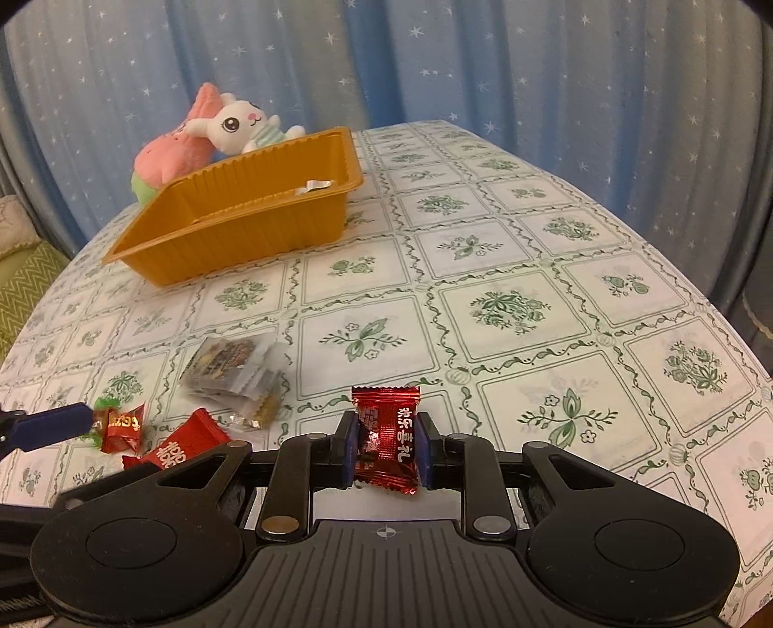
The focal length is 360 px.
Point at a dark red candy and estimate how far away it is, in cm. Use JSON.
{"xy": [387, 454], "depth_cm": 13.4}
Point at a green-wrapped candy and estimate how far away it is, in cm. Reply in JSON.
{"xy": [104, 404], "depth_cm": 20.5}
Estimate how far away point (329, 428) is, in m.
0.187
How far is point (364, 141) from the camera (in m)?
0.608
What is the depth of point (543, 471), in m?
0.073
